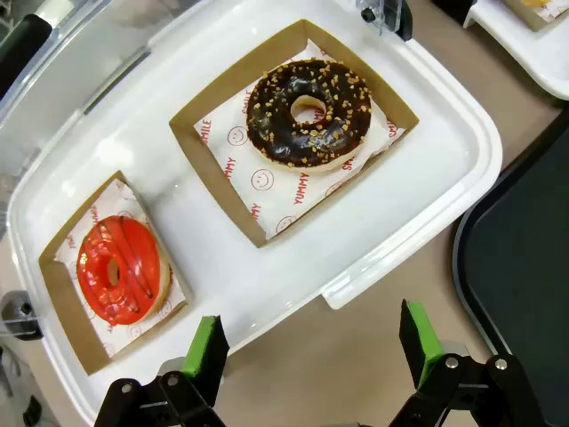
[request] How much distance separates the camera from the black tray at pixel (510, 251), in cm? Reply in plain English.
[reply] In camera coordinates, the black tray at pixel (510, 251) has a depth of 20.7 centimetres.
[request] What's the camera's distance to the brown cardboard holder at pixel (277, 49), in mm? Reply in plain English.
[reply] The brown cardboard holder at pixel (277, 49) lies at roughly 243 millimetres from the camera.
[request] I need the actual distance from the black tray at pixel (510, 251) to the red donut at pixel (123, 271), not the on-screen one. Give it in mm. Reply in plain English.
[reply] From the black tray at pixel (510, 251) to the red donut at pixel (123, 271) it is 306 millimetres.
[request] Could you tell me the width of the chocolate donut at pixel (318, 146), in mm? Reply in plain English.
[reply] To grasp the chocolate donut at pixel (318, 146), the gripper must open about 89 millimetres.
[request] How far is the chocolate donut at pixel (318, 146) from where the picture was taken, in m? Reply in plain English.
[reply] The chocolate donut at pixel (318, 146) has a depth from the camera of 0.212 metres.
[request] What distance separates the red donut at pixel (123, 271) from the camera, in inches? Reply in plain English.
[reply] The red donut at pixel (123, 271) lies at roughly 9.1 inches from the camera.
